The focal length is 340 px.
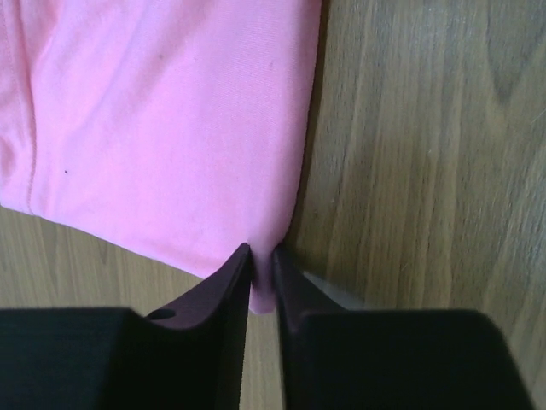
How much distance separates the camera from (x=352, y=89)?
0.395 feet

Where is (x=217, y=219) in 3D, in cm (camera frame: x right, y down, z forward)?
(-2.7, 0.5, 15.7)

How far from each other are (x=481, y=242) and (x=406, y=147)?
1.60 inches

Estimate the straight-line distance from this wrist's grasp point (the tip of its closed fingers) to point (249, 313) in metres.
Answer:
0.042

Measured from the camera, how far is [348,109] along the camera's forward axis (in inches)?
4.84

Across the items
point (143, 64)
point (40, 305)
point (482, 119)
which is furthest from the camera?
point (40, 305)

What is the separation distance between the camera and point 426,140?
112 millimetres

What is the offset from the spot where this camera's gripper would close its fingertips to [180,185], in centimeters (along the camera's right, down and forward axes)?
(-4.0, -3.0, 1.4)

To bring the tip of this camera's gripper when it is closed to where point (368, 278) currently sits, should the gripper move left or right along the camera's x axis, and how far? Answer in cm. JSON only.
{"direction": "right", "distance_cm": 4.4}

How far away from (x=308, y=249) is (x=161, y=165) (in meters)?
0.083

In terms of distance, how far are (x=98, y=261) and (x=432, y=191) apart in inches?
8.61

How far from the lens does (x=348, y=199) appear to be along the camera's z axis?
131 millimetres

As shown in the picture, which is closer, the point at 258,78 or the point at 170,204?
the point at 258,78

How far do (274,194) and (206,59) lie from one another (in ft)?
0.205

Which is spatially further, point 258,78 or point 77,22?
point 77,22

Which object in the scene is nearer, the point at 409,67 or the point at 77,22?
the point at 409,67

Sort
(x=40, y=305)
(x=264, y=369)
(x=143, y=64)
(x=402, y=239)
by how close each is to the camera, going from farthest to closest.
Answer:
(x=40, y=305) > (x=264, y=369) > (x=143, y=64) > (x=402, y=239)

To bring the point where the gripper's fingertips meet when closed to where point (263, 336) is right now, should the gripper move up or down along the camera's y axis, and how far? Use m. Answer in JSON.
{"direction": "down", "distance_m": 0.046}

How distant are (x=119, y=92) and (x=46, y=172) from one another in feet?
0.285

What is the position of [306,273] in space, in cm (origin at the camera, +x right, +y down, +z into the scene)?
(1.4, 2.9, 14.9)

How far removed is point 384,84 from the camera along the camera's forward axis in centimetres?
11.5

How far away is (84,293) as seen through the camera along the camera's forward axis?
10.00 inches

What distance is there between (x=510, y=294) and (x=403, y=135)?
2.53 inches

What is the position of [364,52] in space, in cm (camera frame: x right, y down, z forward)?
(3.1, -5.4, 11.5)

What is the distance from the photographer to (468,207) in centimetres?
11.1

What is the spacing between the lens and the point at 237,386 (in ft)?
0.281

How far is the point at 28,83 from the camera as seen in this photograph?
0.631ft
